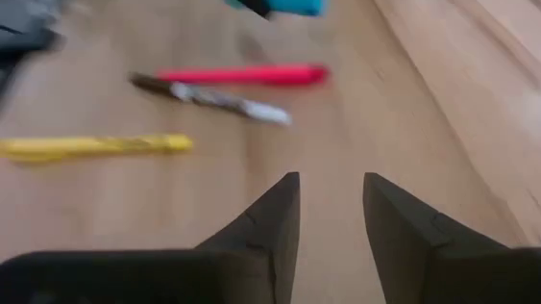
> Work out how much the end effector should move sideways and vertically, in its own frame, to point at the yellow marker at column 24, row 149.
19.7 cm left, then 2.7 cm down
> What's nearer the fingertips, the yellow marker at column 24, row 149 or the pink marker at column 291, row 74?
the pink marker
